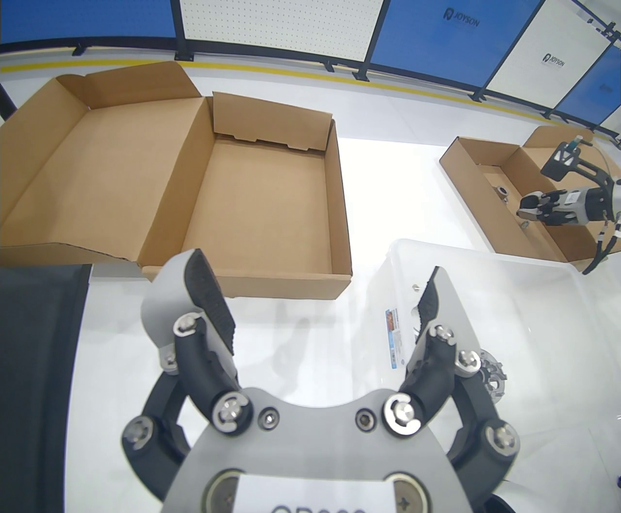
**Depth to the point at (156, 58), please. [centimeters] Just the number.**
138.2

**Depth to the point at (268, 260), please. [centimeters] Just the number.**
32.7

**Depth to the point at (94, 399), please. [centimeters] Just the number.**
21.6

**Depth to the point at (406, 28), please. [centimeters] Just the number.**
147.2

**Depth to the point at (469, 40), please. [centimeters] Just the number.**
154.5

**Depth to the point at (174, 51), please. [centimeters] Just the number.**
144.3

